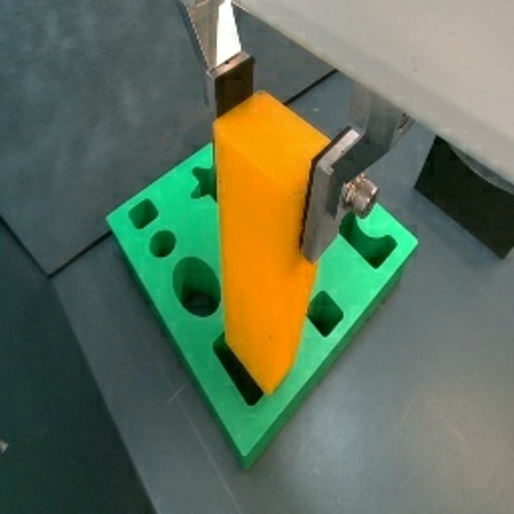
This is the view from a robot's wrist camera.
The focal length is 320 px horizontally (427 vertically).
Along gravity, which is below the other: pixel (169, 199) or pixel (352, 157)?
Pixel (169, 199).
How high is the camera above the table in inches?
Approximately 11.6 in.
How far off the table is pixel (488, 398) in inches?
Approximately 0.0 in.
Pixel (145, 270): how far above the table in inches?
Approximately 1.9 in.
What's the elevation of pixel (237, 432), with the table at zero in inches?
Approximately 1.9 in.
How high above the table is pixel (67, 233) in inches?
Approximately 0.8 in.
